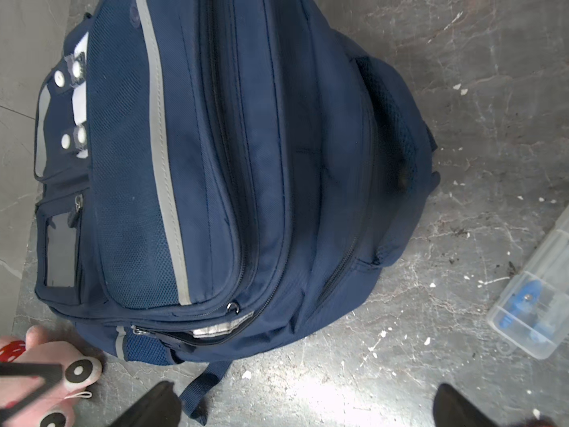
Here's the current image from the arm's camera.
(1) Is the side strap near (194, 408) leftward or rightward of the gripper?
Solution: Left
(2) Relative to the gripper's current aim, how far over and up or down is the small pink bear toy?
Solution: 12.6 inches to the left, 9.8 inches down
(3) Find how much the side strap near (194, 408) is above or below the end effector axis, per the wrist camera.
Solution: 8.6 inches down
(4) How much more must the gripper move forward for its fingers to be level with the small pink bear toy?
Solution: 5.9 inches
